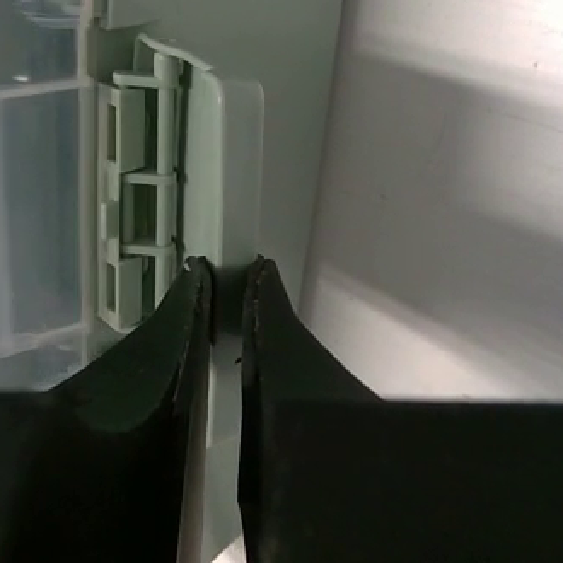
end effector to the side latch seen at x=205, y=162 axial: 12 mm
